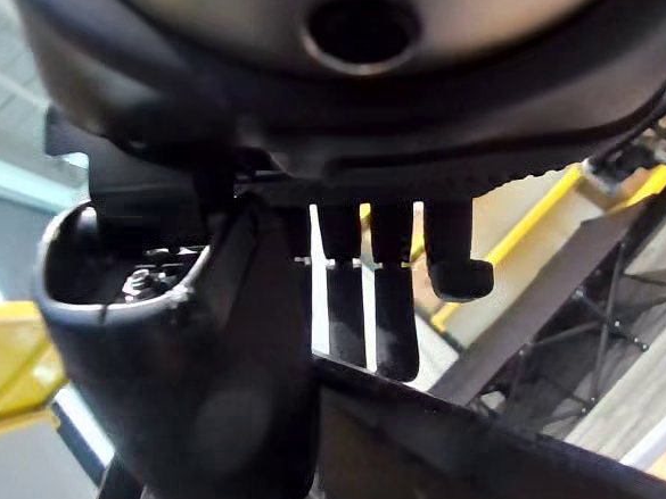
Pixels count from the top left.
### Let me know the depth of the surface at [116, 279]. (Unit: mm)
61mm

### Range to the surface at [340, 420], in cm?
7.6cm

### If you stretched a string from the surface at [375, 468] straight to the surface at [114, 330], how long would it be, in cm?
6.2cm

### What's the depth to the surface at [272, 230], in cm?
6.7cm

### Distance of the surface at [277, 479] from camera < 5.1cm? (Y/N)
N

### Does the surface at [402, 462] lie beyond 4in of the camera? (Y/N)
N

